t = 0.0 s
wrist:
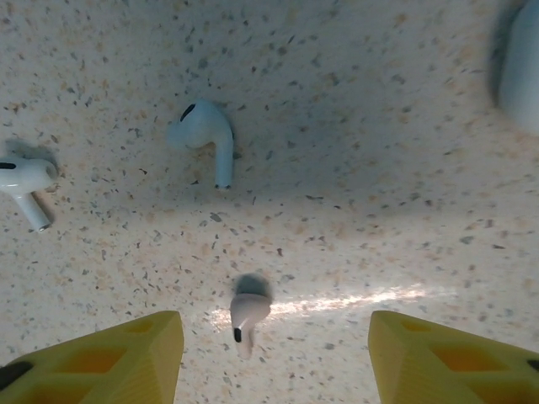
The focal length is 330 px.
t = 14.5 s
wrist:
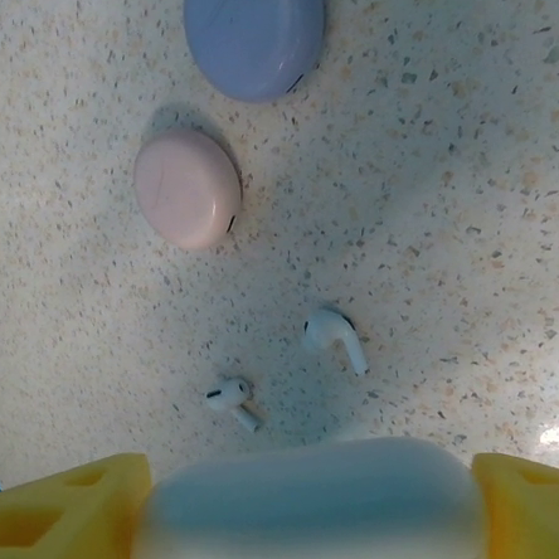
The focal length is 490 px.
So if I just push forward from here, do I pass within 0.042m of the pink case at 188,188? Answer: No.
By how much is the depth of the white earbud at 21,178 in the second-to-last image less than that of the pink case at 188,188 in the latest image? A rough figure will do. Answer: 0.06m.
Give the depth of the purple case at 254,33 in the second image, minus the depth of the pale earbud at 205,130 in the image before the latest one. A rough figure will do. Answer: 0.04m.
